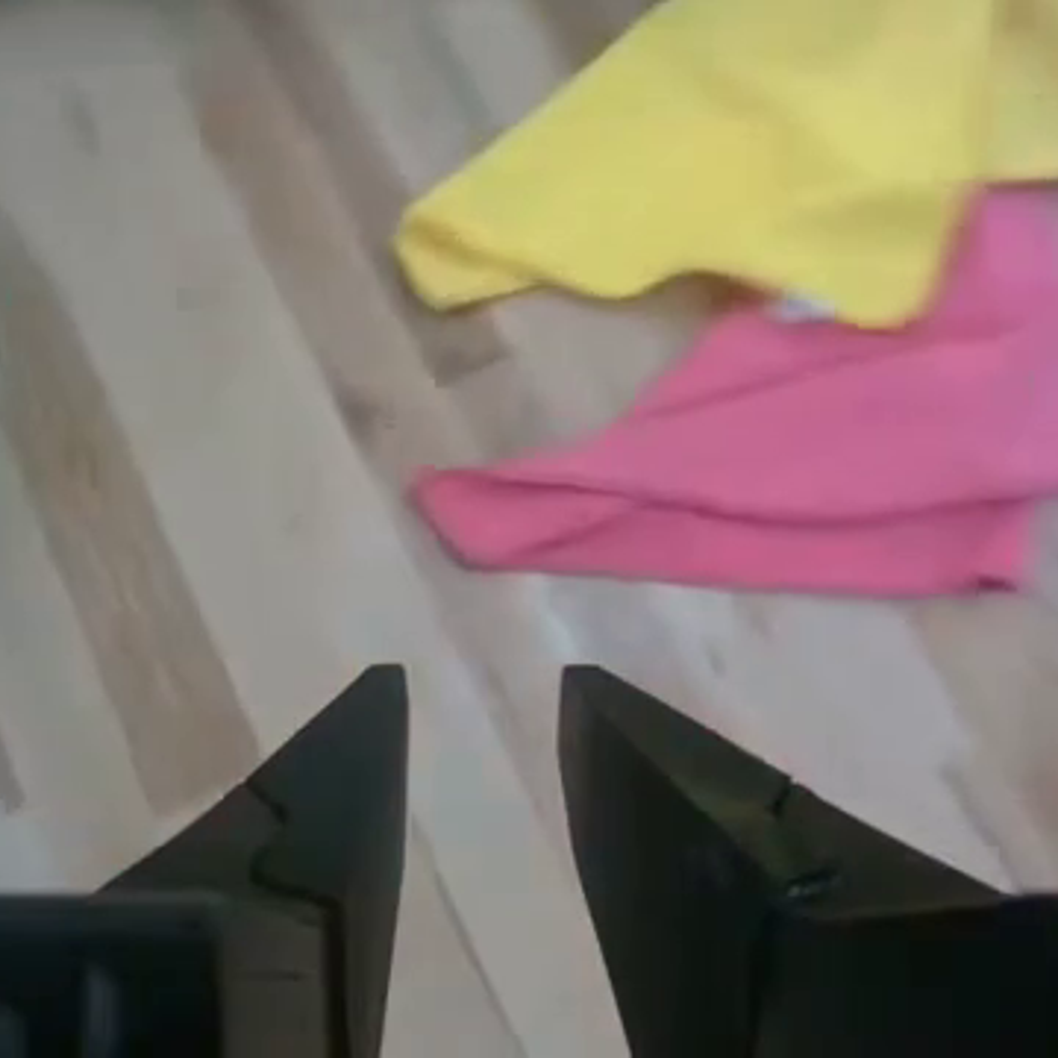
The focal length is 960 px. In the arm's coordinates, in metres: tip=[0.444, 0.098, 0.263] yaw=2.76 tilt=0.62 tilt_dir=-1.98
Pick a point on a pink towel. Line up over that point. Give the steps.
Pink towel: at (830, 442)
Going straight down, the gripper lands at: (403, 764)
Gap right in the image ~ 0.178 m
Gap up in the image ~ 0.131 m
Image right, in the arm's axes = (cos(yaw), sin(yaw)) = (cos(2.76), sin(2.76)) = (-0.928, 0.372)
Image up, in the arm's axes = (-sin(yaw), cos(yaw)) = (-0.372, -0.928)
Move = gap right * image right + gap up * image up = 0.178 * (-0.928, 0.372) + 0.131 * (-0.372, -0.928) = (-0.214, -0.055) m
Target = tip + move = (0.444, 0.098) + (-0.214, -0.055) = (0.230, 0.043) m
Length of the move = sqrt((-0.214)**2 + (-0.055)**2) = 0.221 m
Lined up already (within 0.02 m)? 0.221 >= 0.02, so no
